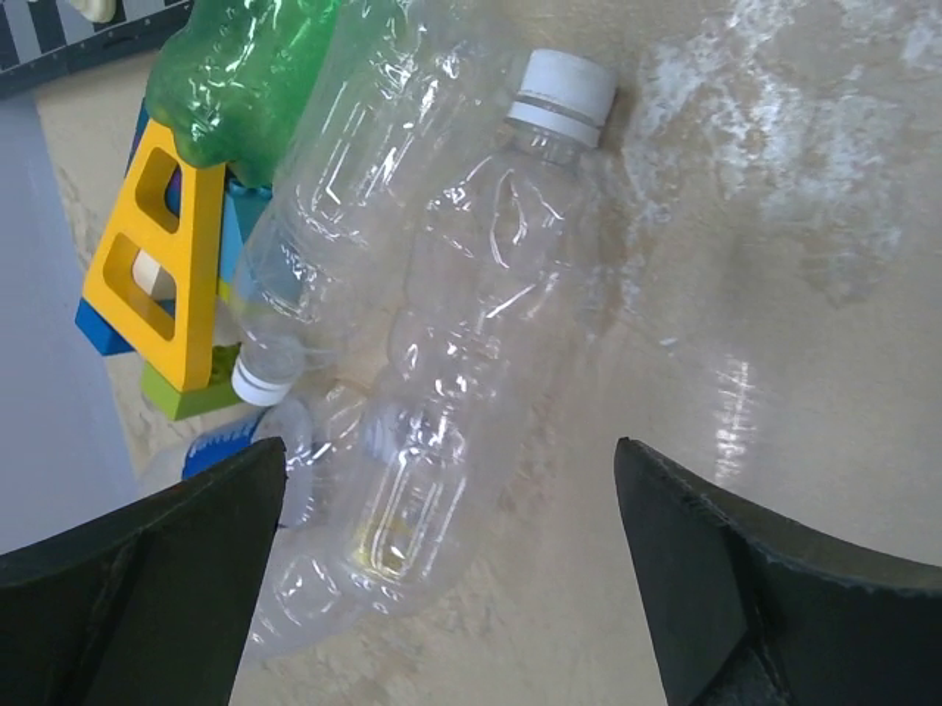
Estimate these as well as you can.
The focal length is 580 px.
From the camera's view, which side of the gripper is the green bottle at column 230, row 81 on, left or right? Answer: Left
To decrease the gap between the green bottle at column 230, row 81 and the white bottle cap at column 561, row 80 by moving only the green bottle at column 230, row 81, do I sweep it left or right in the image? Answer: Right
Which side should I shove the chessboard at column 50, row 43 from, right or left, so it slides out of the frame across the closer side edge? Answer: Right
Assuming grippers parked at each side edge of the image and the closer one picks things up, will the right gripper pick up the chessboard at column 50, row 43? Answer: No
